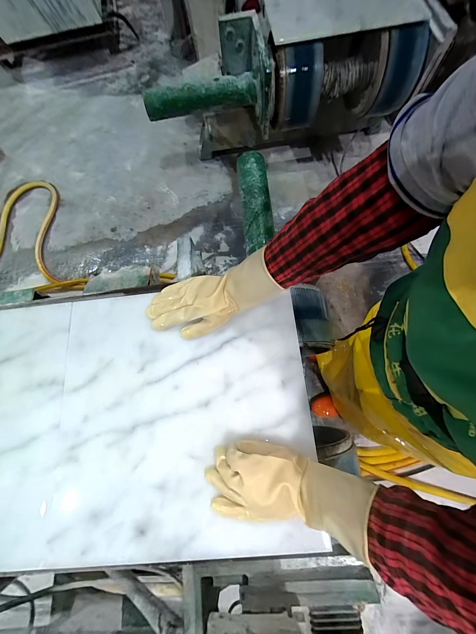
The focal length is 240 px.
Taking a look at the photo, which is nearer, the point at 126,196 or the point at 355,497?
the point at 355,497

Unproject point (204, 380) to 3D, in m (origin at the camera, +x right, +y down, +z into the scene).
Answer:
(-0.062, 0.119, 0.452)

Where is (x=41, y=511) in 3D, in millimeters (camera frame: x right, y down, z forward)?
(-331, 328, 411)

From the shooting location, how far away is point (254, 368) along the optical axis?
44.9cm

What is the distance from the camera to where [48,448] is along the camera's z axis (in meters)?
0.44

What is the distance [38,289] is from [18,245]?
1.281ft

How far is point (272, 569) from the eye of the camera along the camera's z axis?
40.6 cm

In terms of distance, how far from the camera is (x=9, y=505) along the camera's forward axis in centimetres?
41.7

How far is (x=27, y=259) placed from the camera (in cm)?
147.2

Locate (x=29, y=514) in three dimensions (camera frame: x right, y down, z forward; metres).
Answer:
(-0.353, 0.334, 0.412)

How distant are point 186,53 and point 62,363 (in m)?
2.52

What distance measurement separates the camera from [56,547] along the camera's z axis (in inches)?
15.54

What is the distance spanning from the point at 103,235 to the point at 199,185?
2.204 feet

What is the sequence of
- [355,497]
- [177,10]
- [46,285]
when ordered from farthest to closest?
[177,10]
[46,285]
[355,497]

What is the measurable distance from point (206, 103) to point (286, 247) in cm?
90.6

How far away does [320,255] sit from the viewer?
0.29 meters

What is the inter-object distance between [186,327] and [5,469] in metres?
0.40

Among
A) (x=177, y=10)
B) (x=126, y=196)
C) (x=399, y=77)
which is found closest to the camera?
(x=399, y=77)

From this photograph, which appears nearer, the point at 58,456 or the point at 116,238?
the point at 58,456

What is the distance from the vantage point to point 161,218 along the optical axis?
58.50 inches

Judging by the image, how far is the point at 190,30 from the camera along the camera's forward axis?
70.61 inches

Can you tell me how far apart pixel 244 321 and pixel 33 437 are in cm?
44.1

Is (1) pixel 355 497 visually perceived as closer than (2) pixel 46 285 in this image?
Yes
